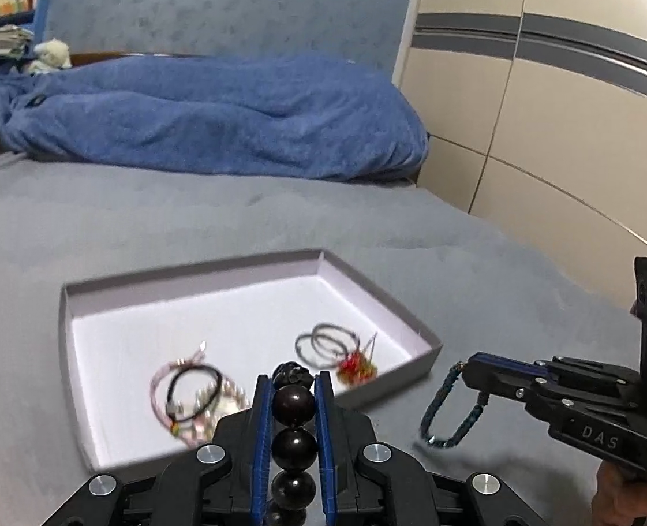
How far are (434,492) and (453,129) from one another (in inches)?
72.91

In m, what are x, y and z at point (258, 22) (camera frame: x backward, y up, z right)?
(-1.462, 1.215, -0.290)

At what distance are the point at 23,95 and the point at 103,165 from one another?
384mm

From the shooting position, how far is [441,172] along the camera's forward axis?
1741 millimetres

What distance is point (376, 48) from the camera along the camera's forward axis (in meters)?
1.80

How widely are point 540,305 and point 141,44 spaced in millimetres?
1772

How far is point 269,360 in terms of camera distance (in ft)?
0.93

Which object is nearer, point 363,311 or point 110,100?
point 363,311

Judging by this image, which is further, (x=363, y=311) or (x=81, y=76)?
(x=81, y=76)

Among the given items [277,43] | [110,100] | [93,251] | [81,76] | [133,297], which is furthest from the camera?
[277,43]

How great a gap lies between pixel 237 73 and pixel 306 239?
0.81m

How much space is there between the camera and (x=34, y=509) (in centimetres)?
11.1

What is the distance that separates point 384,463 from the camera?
71 millimetres

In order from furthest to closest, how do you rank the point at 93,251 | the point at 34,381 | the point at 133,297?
the point at 93,251, the point at 133,297, the point at 34,381

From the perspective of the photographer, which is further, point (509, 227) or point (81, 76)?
point (509, 227)

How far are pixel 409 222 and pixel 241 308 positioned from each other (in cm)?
53.5

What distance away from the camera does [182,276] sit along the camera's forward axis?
0.32m

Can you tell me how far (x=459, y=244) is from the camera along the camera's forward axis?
725 millimetres

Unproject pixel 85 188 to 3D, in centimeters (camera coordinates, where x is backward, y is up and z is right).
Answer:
(-56.6, 15.7, -45.3)

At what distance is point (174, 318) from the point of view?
0.986 feet

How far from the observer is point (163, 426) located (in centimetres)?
19.8

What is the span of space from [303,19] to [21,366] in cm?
192.3

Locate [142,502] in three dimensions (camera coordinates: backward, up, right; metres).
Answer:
(-0.059, -0.053, -0.040)
